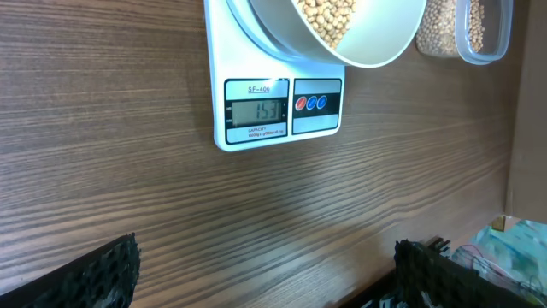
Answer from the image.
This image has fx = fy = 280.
Q1. Fingertips: closer than 100 mm to the scale at pixel (x=278, y=90)? Answer yes or no.
A1. no

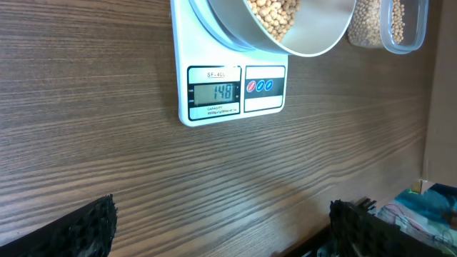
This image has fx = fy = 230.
Q2. Fingertips: closer than 100 mm to the scale at pixel (x=232, y=74)? Answer yes or no.
A2. no

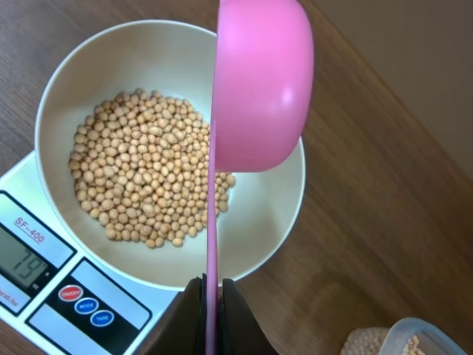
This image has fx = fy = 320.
Q3. Fingertips: closer than 100 mm to the pink scoop at pixel (x=265, y=50)? Answer yes or no.
A3. yes

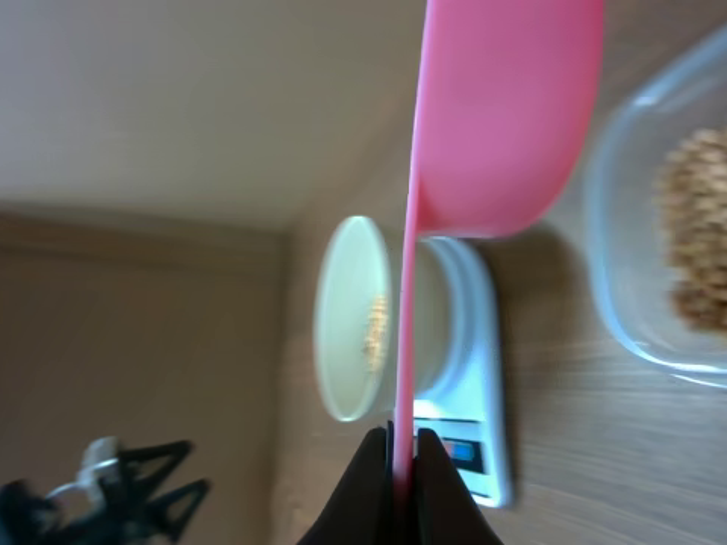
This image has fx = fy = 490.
Q4. Fingertips: closer than 200 mm to the pink scoop at pixel (x=511, y=50)? Answer yes or no.
A4. yes

